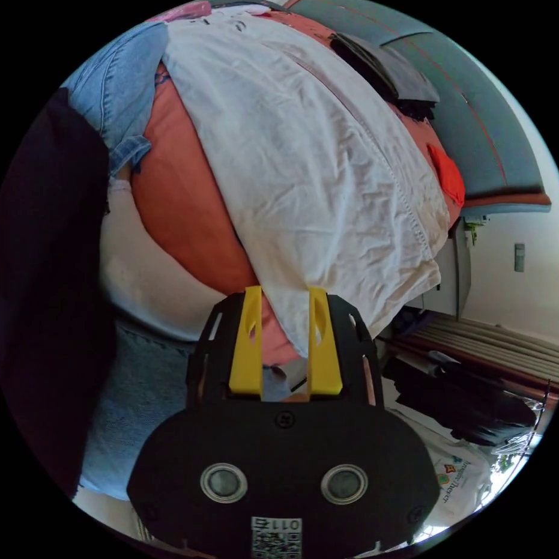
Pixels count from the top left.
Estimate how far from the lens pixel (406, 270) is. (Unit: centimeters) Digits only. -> 23.1
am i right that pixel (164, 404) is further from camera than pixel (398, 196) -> no
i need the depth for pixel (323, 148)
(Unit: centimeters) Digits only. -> 17.6
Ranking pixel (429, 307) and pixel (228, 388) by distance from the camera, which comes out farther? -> pixel (429, 307)
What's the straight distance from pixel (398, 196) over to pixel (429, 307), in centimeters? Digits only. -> 96.5
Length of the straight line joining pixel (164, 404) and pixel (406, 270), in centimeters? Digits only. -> 36.0
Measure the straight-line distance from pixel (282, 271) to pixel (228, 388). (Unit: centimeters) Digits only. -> 13.8
